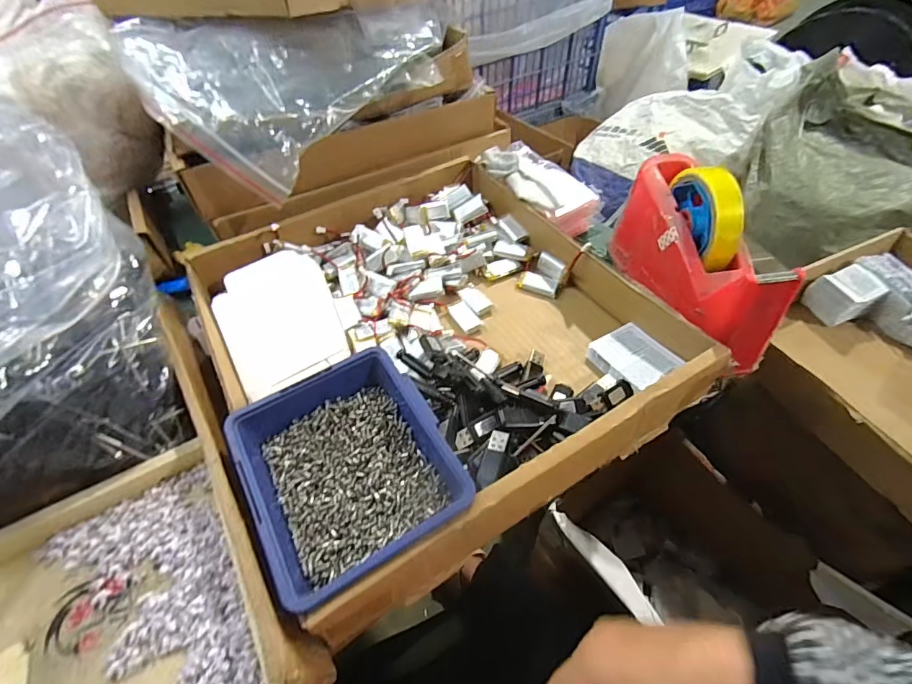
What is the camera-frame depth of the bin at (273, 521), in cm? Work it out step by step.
Edge pixels: (268, 573), (469, 474)
Physical size across the view ≈ 15.3 cm
Size in pixels = √((469 - 268)² + (573 - 474)²) = 224 px
Focal length ≈ 440 px
Depth = focal length · physical size / size in pixels = 440 · 15.3 / 224 = 30.1 cm
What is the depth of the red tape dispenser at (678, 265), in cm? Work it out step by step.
Edge pixels: (631, 187), (781, 321)
Physical size across the view ≈ 17.8 cm
Size in pixels = √((781 - 631)² + (321 - 187)²) = 201 px
Depth = focal length · physical size / size in pixels = 440 · 17.8 / 201 = 39.0 cm
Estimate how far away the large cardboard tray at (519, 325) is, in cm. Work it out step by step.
Edge pixels: (185, 255), (727, 371)
Physical size across the view ≈ 51.1 cm
Size in pixels = √((727 - 185)² + (371 - 255)²) = 554 px
Depth = focal length · physical size / size in pixels = 440 · 51.1 / 554 = 40.6 cm
